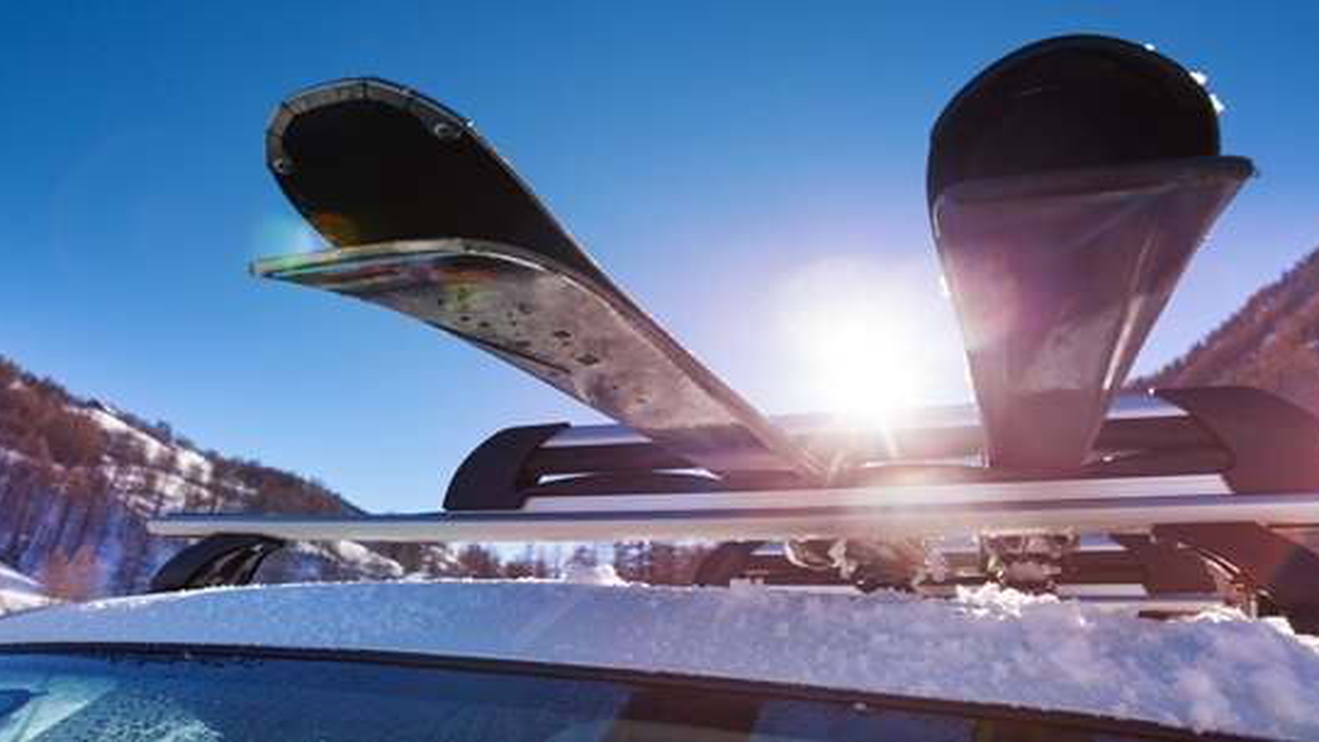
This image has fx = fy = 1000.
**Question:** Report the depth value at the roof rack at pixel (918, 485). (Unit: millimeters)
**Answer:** 807 millimeters

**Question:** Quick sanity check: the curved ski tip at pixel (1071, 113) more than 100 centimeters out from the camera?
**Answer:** no

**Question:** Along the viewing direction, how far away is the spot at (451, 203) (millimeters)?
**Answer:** 610 millimeters

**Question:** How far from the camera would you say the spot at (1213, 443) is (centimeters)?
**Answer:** 80.6 centimeters

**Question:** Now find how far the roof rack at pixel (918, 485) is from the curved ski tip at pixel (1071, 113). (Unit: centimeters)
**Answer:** 39.6 centimeters

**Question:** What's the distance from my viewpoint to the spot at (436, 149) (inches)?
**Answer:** 23.1 inches

